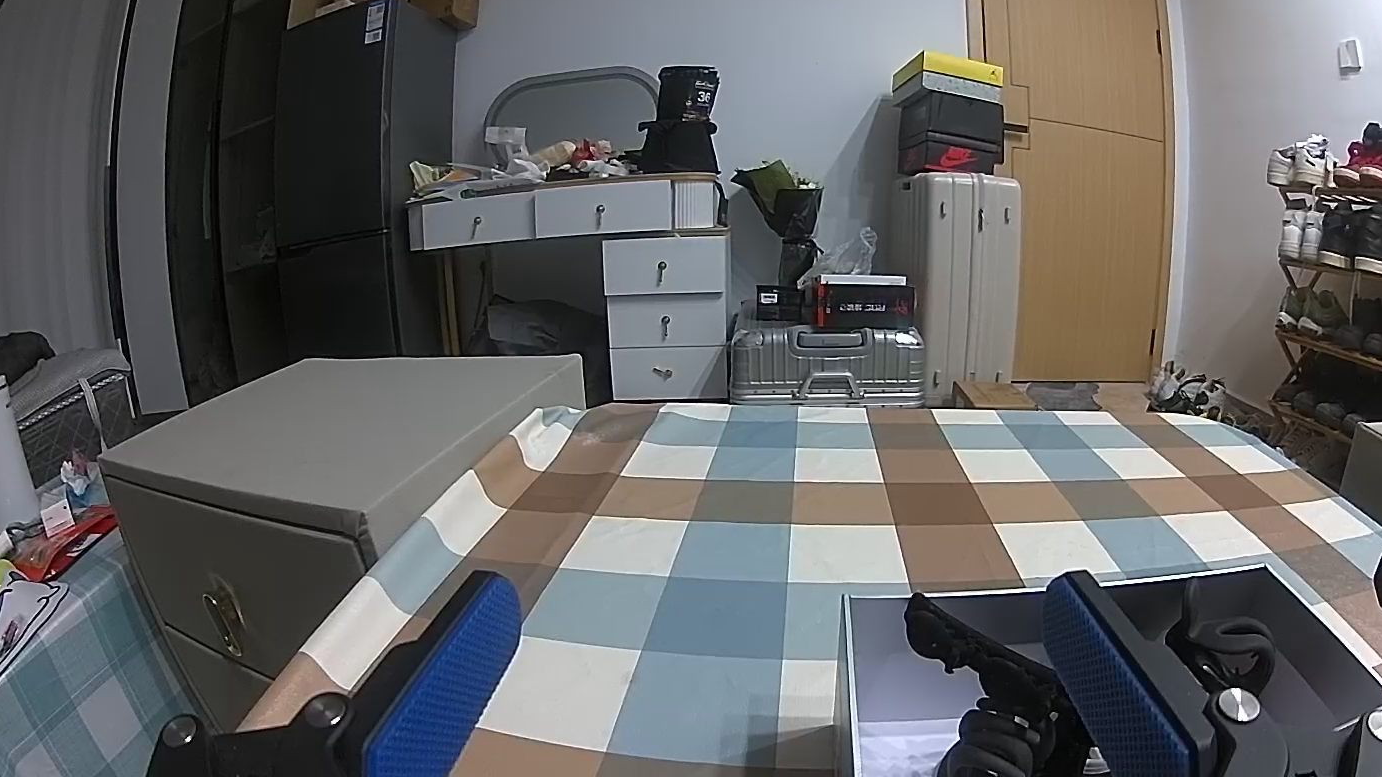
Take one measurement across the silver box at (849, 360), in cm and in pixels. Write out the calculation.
Actual size ≈ 46.7 cm
Endpoints: (730, 357), (923, 362)
Size in pixels = √((923 - 730)² + (362 - 357)²) = 193 px
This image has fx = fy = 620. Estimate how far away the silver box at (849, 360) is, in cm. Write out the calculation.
Distance from the camera = focal length × actual size / size in pixels = 620 × 46.7 / 193 = 150.0 cm
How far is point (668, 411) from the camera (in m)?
0.57
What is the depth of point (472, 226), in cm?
155.8
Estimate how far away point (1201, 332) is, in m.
2.01
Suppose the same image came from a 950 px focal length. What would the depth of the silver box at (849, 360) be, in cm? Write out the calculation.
Distance from the camera = focal length × actual size / size in pixels = 950 × 46.7 / 193 = 229.9 cm
